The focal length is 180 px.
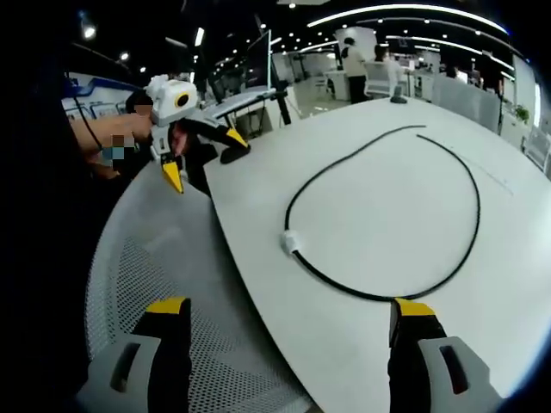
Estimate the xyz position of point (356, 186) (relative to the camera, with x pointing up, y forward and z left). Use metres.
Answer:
(0.050, 0.307, -0.131)

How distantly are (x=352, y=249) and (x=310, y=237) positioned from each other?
63 mm

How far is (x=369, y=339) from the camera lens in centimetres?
14.0

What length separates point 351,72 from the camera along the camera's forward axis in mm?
2458

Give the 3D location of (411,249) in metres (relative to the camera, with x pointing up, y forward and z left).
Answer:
(-0.048, 0.195, -0.170)

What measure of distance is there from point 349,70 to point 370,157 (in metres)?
3.470

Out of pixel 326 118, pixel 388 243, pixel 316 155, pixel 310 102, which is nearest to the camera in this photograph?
pixel 388 243

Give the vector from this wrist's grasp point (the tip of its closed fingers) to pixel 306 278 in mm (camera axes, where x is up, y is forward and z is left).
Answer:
(-17, 87, -24)

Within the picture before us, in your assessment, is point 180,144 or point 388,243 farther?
point 180,144

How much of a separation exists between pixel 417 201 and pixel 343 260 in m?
0.171

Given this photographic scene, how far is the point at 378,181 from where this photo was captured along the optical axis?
30.1 centimetres

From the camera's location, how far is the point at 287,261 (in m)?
0.236

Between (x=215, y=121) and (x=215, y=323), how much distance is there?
32.6 cm

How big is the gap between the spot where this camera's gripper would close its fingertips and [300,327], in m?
0.078

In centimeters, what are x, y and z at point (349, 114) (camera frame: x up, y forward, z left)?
(39.6, 61.1, -26.2)

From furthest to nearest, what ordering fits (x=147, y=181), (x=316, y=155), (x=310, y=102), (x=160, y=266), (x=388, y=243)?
(x=310, y=102) > (x=316, y=155) > (x=147, y=181) > (x=388, y=243) > (x=160, y=266)

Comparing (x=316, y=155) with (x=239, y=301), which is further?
(x=316, y=155)

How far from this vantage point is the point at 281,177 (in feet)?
1.254

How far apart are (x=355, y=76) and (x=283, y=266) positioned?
3.677 metres

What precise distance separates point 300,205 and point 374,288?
0.181 m

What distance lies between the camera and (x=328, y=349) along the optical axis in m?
0.145

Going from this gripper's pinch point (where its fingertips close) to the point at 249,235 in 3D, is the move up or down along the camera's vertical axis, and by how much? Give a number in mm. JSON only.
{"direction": "up", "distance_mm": 27}

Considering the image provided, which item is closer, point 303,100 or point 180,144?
point 180,144

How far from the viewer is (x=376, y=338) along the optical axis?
5.44 inches

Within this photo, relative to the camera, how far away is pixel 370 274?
0.631 ft

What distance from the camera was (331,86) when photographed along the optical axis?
3.438 m

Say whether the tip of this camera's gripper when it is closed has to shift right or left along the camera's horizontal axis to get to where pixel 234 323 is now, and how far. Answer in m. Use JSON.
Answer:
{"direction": "left", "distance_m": 0.065}
